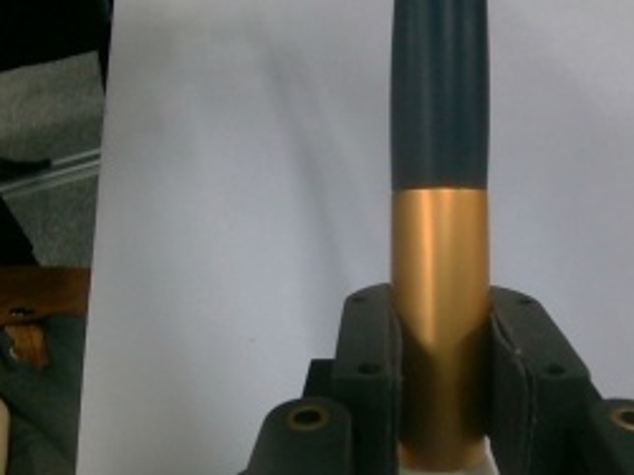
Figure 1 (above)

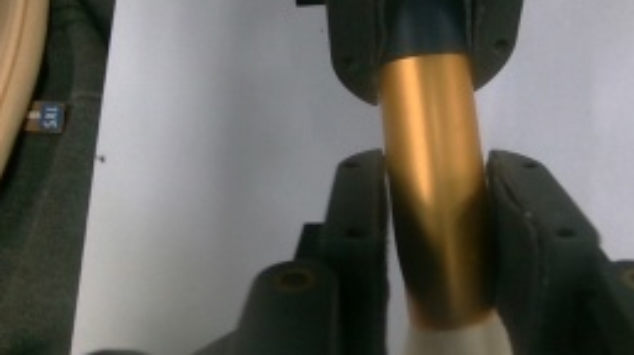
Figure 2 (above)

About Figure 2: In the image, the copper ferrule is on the right.
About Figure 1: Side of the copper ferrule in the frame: right.
